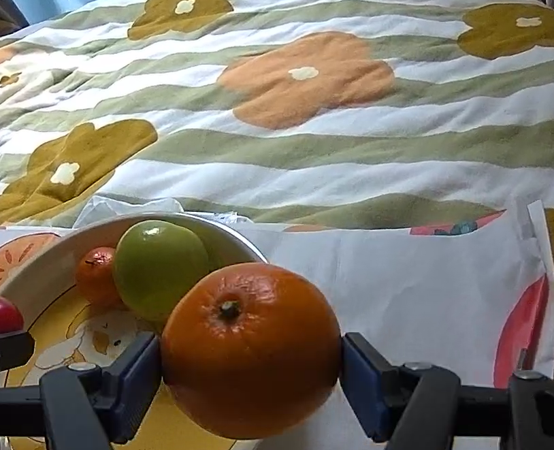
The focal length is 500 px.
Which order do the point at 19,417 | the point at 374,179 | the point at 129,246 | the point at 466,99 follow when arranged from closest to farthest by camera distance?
the point at 19,417 < the point at 129,246 < the point at 374,179 < the point at 466,99

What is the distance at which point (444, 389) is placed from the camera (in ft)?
0.293

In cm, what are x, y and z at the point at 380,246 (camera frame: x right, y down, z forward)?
(6.3, 1.3, 30.8)

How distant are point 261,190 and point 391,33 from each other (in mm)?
425

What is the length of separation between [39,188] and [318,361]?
752 mm

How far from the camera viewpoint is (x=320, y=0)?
3.171 feet

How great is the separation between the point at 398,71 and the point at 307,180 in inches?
10.86

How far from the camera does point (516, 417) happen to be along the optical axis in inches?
3.00

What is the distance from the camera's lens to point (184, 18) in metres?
1.065

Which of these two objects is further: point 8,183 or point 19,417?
point 8,183

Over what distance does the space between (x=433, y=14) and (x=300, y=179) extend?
1.615ft

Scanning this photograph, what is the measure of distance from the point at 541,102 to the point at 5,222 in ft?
2.608

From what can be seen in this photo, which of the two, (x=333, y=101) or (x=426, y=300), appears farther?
(x=333, y=101)

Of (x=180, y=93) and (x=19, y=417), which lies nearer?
(x=19, y=417)

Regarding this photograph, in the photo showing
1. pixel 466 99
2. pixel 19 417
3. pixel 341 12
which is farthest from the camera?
pixel 341 12

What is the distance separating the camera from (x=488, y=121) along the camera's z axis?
0.630 metres

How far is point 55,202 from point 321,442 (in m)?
0.627

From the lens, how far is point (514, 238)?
262mm

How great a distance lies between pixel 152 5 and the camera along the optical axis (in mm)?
1144

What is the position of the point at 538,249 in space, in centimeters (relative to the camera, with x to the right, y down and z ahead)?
(14.0, 1.3, 24.7)

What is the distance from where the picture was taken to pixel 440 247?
0.969 feet

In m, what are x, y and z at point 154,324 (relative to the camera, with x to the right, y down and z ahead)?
(-0.071, 0.058, 0.286)

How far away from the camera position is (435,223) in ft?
1.746
